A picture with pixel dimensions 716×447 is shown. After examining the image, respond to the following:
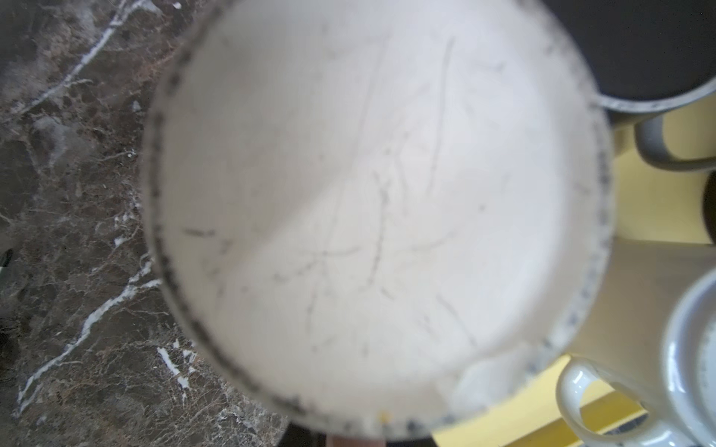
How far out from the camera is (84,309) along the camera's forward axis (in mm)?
212

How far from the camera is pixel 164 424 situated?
8.12 inches

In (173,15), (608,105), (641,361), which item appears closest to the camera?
(608,105)

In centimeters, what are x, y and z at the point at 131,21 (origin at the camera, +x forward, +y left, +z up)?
(20.7, 18.6, 15.7)

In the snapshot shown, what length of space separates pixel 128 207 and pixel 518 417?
33.7 centimetres

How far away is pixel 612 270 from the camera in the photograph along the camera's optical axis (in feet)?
0.447

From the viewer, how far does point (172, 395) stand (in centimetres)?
20.5

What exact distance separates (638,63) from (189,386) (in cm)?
31.3

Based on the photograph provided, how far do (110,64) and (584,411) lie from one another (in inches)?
17.26

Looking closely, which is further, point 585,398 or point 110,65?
point 110,65

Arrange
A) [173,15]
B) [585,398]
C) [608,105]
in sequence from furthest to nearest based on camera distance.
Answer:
[173,15] → [585,398] → [608,105]

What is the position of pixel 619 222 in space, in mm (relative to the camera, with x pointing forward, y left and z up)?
(171, -181, 1)

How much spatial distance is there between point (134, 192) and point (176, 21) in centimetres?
13.5

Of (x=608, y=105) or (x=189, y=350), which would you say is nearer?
(x=608, y=105)

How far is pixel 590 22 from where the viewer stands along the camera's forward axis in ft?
0.279

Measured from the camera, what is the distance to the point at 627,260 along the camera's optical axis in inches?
5.31

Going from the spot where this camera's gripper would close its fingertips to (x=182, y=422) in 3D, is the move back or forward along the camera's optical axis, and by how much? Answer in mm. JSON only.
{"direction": "forward", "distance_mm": 111}

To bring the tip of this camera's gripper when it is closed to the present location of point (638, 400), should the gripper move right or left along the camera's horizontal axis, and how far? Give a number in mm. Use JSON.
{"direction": "right", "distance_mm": 134}

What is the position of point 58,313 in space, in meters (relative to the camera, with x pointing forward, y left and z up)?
(0.215, 0.255, -0.072)

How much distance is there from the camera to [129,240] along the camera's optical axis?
208 mm

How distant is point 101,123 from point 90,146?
0.021 metres

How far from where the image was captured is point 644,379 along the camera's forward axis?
0.355 feet

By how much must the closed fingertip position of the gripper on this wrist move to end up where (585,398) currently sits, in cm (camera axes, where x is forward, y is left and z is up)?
(7.7, -15.9, -6.1)

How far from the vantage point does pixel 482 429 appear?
17.9 cm

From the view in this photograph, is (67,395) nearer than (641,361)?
No

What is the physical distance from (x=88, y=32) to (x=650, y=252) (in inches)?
16.62

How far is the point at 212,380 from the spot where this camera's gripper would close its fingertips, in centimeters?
17.1
